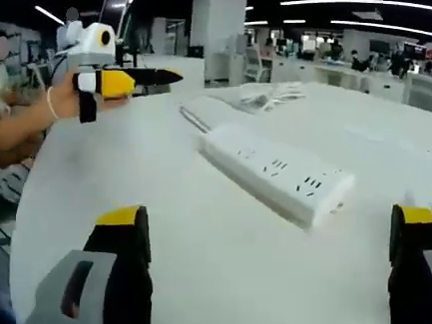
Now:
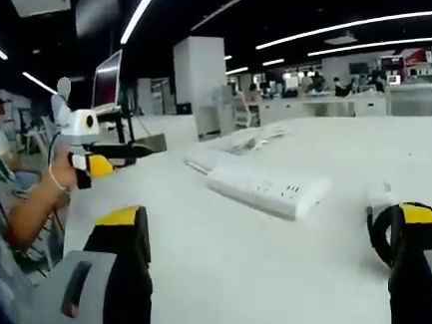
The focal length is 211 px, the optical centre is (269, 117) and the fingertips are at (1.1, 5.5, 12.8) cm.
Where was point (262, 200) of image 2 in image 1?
[271, 190]
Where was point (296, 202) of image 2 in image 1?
[316, 205]
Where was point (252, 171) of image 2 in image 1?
[261, 141]
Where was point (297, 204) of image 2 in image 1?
[317, 208]
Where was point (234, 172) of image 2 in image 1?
[239, 138]
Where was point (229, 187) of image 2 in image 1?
[230, 159]
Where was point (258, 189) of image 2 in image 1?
[265, 171]
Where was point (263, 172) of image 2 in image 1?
[274, 145]
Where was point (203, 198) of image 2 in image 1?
[198, 166]
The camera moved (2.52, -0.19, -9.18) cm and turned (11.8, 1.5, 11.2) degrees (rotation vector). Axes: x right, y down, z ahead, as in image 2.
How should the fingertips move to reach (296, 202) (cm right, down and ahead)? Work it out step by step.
In image 1: (316, 205)
Lens distortion: small
Without the rotation = (316, 205) rotated by (-11.8, -1.5, -11.2) degrees = (338, 248)
Disparity in y = 248 - 202 = 46 px
Pixels from centre = 248 - 117 = 131 px
Depth = (focal length · move down - pixels from centre · move ahead) / disparity = (211 · (-0.19) - 131 · (-9.18)) / 46 = (-40.09 - (-1202.58)) / 46 = 1162.49 / 46 = 25.3 cm
Right of the camera ≈ 3.4 cm
Down from the camera ≈ 10.9 cm
From the fingertips = (right, down, depth) - fingertips = (3.4, 10.9, 25.3) - (1.1, 5.5, 12.8) = (2.3, 5.4, 12.5) cm
Is that point where the fingertips would close? no
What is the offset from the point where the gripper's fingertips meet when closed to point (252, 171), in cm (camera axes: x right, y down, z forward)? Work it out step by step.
In image 1: (261, 141)
Lens distortion: too large to triangulate
Depth ≈ 36.5 cm
Right of the camera ≈ -3.0 cm
Down from the camera ≈ 9.6 cm
From the fingertips = (right, down, depth) - fingertips = (-3.0, 9.6, 36.5) - (1.1, 5.5, 12.8) = (-4.1, 4.1, 23.7) cm
Is that point where the fingertips would close? no
